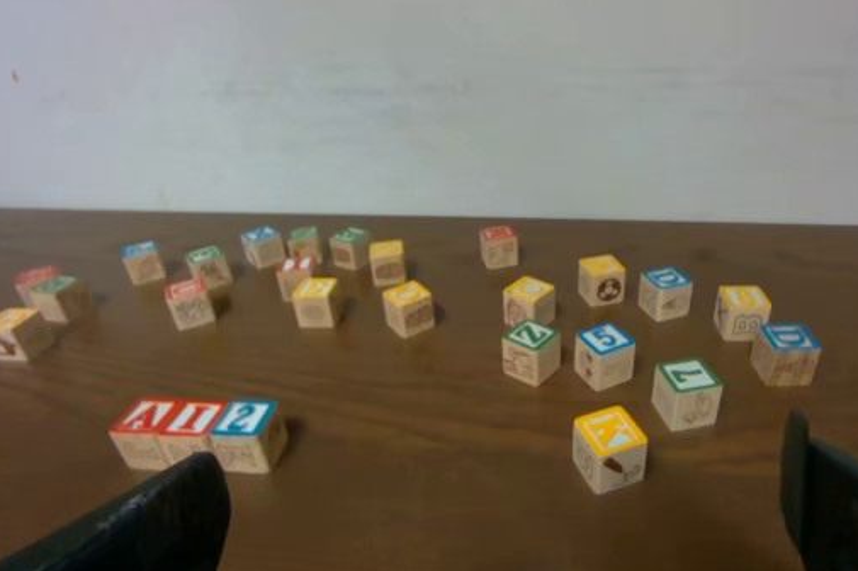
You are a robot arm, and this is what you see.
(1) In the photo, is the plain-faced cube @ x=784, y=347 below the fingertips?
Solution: No.
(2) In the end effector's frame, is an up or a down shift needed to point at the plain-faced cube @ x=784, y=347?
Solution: Down.
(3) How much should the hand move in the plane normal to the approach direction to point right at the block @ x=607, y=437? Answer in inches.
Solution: 2.3 inches right; 4.7 inches down.
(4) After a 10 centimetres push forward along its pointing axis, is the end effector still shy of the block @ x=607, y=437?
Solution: Yes.
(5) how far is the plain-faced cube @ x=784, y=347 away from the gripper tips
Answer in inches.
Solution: approx 12.5 inches
